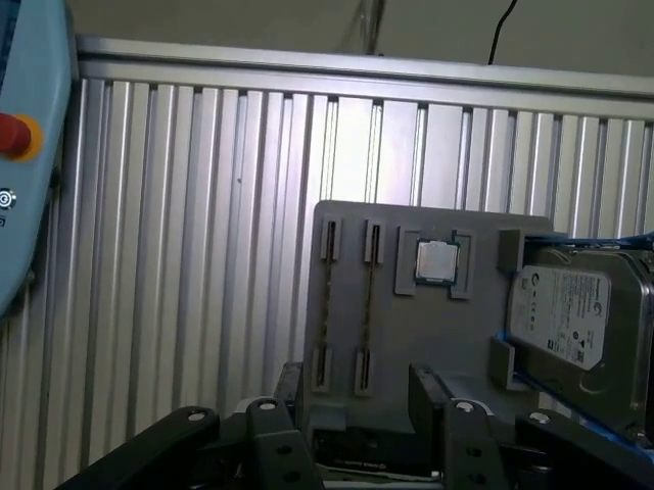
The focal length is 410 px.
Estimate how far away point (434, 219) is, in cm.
34.4
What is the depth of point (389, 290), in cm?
34.7
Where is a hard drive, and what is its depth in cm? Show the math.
Position in the image: (579, 316)
Opposite edges: (580, 248), (580, 414)
Size in the image = 414 - 248 = 166 px
Actual size ≈ 10.2 cm
Depth = focal length × actual size / size in the image = 410 × 10.2 / 166 = 25.2 cm
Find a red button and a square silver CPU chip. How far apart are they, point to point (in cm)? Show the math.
Red button: pixel (14, 132), depth ≈ 30.0 cm
Square silver CPU chip: pixel (436, 262), depth ≈ 33.5 cm
Difference in the image plane ≈ 34.0 cm
Depth difference = 33.5 - 30.0 = 3.5 cm
Distance = √(difference in the image plane² + depth difference²) = √(34.0² + 3.5²) = 34.2 cm
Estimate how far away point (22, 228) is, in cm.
31.9
